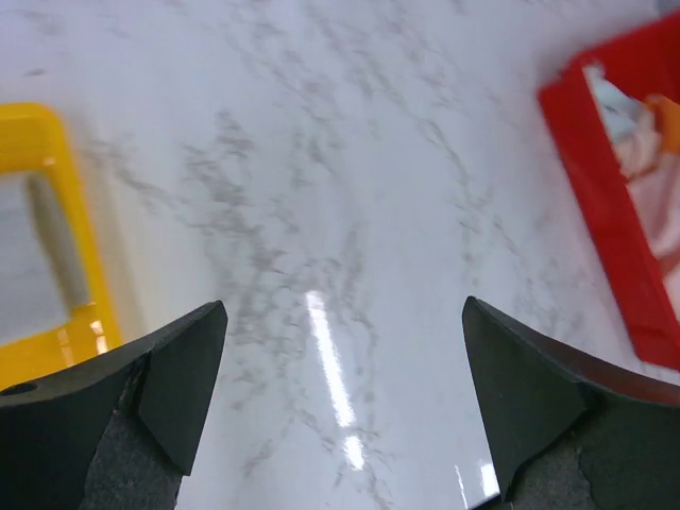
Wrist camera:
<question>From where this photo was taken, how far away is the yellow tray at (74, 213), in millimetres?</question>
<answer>About 298 mm from the camera.</answer>
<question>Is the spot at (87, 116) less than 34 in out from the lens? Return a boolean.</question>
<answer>true</answer>
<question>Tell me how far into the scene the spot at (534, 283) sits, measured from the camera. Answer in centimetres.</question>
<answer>About 52.1 cm.</answer>
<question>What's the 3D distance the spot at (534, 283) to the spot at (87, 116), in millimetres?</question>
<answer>About 512 mm.</answer>
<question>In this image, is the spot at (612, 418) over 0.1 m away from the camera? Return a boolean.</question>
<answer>false</answer>
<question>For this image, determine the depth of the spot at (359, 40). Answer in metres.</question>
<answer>Its depth is about 0.446 m.</answer>
